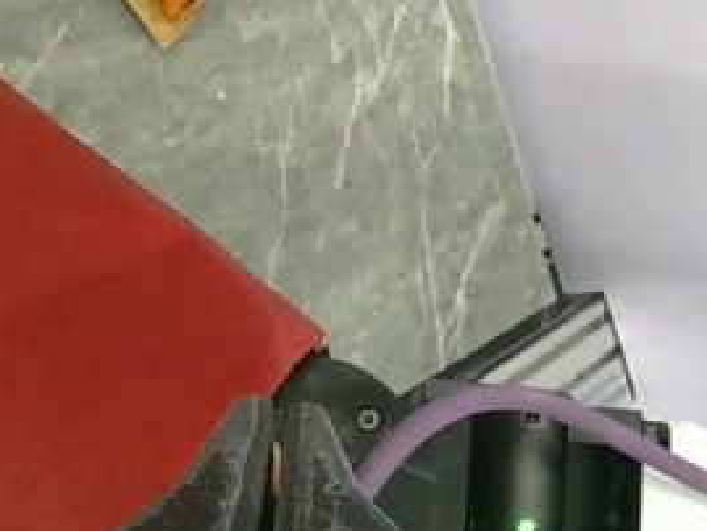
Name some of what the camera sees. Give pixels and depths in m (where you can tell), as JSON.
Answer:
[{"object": "green light", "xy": [521, 529], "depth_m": 0.315}, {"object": "thin purple cable", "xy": [450, 414]}]

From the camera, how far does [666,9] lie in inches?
28.53

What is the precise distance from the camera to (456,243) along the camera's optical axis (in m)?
0.720

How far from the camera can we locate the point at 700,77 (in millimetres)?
725

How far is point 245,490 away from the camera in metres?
0.106

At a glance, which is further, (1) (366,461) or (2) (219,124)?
(2) (219,124)

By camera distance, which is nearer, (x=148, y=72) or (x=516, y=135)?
(x=148, y=72)

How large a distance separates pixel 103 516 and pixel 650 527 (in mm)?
188

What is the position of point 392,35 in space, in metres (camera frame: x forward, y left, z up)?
(0.703, -0.026, 0.155)

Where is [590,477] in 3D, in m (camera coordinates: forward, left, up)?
(0.326, -0.075, -0.067)

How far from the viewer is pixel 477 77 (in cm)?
76.2

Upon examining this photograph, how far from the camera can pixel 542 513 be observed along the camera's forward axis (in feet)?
1.043

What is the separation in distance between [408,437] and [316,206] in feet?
1.251

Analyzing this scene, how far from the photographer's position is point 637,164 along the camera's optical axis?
30.58 inches

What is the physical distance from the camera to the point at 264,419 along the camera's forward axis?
0.439 feet

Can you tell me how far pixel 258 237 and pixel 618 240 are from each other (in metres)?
0.336

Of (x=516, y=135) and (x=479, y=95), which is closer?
(x=479, y=95)

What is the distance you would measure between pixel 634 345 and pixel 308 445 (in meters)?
0.748
